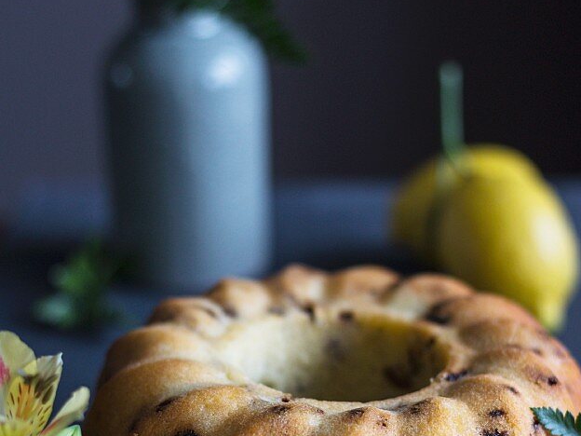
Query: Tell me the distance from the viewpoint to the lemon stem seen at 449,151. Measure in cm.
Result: about 99.3 cm
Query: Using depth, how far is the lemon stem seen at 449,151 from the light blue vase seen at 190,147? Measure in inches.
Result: about 6.0 in
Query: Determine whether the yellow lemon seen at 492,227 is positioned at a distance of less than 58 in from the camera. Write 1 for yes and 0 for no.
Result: 1
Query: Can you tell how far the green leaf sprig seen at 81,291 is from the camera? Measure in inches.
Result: about 37.2 in
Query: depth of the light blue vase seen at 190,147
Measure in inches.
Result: about 37.9 in
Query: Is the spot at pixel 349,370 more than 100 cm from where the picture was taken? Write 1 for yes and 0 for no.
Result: 0
